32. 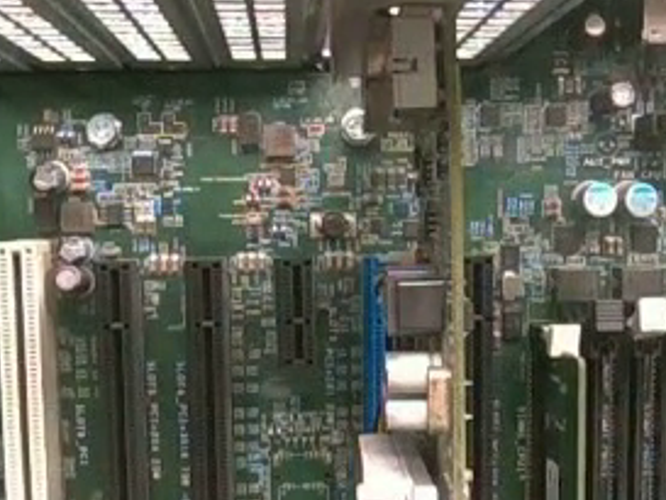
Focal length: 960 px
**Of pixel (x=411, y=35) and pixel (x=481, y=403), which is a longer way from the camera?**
Pixel (x=481, y=403) is further away.

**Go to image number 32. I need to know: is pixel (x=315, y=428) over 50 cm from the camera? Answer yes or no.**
no

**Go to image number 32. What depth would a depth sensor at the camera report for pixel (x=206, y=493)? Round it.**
The camera is 23 cm from pixel (x=206, y=493).

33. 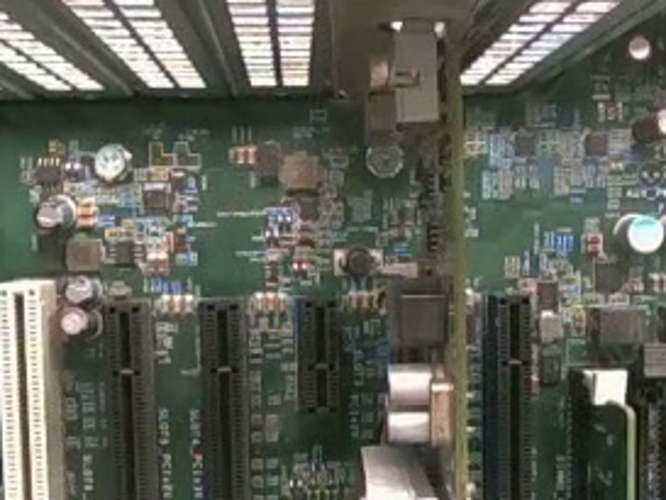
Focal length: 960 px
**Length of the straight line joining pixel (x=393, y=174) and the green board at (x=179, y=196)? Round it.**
Around 5 cm.

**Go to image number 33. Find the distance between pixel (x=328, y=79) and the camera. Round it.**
About 19 cm from the camera.

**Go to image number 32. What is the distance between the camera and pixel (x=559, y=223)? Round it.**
Roughly 23 cm.

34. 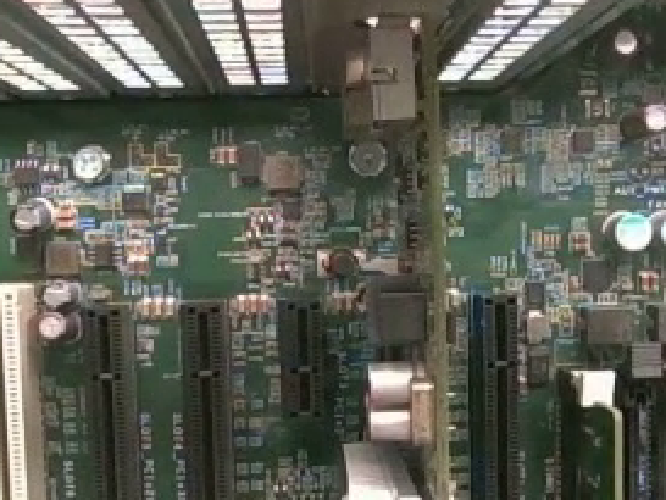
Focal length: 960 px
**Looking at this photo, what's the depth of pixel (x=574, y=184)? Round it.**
21 cm.

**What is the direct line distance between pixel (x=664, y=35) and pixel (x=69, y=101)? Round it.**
They're about 13 cm apart.

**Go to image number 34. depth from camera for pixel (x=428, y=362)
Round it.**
15 cm from the camera.

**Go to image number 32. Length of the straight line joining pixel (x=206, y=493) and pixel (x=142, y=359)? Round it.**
4 cm or so.

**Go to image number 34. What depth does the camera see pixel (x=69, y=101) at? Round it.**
21 cm or so.

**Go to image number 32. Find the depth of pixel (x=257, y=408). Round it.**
I'd estimate 23 cm.

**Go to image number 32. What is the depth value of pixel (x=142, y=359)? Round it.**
22 cm, roughly.

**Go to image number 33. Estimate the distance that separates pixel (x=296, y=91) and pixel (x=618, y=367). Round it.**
The distance is about 9 cm.

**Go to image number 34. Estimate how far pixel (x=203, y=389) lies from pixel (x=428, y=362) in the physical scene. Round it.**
Straight line: 7 cm.

